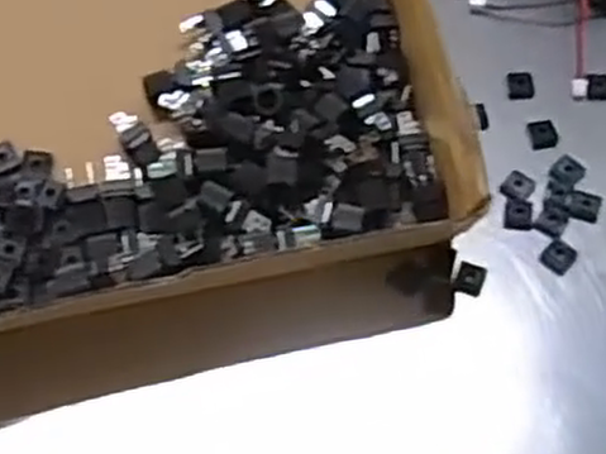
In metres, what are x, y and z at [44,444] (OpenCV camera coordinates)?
(-0.113, 0.096, 0.413)

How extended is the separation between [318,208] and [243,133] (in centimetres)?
4.6

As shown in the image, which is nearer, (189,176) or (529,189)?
(189,176)

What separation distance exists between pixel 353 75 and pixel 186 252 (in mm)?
116

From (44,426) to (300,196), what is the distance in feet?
0.500

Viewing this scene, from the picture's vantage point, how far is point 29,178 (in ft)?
1.386

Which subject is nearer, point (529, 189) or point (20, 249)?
point (20, 249)

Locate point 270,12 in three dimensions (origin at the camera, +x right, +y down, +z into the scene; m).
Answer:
(-0.015, -0.101, 0.449)

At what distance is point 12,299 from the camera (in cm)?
40.4

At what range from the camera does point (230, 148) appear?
0.413 meters

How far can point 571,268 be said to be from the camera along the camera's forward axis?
437mm

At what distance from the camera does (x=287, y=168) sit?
0.399 m

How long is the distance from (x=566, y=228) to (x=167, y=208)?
18.3 centimetres

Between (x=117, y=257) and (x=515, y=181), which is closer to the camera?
(x=117, y=257)

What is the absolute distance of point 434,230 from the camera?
1.339ft

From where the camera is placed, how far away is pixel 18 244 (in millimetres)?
410

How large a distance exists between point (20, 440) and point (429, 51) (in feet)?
0.813

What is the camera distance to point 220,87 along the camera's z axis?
429 mm

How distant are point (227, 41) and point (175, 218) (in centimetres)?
9.5

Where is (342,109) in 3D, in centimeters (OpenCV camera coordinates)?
(1.7, -5.1, 41.8)

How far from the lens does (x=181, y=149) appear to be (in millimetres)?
414
